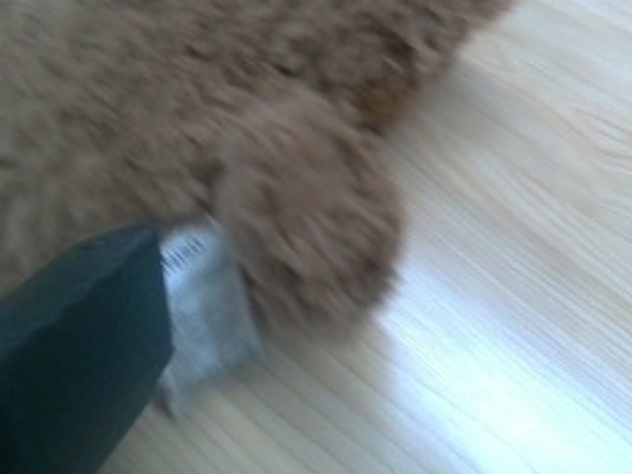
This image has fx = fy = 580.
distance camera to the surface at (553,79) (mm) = 272
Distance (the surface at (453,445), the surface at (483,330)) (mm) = 44
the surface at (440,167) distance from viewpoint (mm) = 256
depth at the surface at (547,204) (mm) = 241
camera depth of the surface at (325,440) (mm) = 210
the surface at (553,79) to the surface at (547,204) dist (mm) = 73
